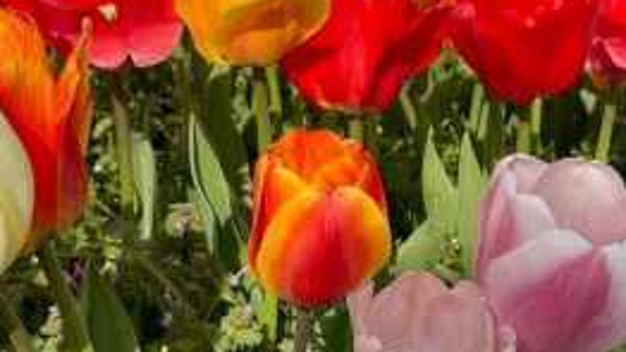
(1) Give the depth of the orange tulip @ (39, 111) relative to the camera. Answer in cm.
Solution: 59.8 centimetres
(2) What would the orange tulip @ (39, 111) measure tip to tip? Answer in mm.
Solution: 65 millimetres
